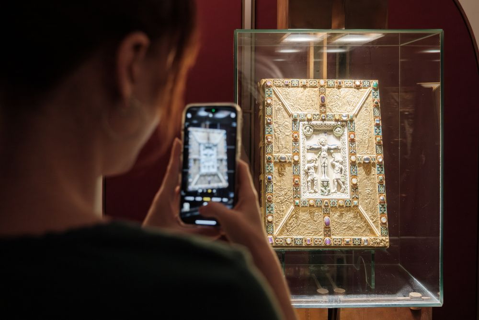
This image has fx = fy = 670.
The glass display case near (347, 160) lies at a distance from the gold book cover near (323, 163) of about 0.07 metres.
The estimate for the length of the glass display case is 0.74 metres.
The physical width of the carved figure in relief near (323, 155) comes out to 0.09 metres.
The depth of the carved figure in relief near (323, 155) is 1.76 metres.
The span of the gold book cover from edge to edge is 0.32 metres.
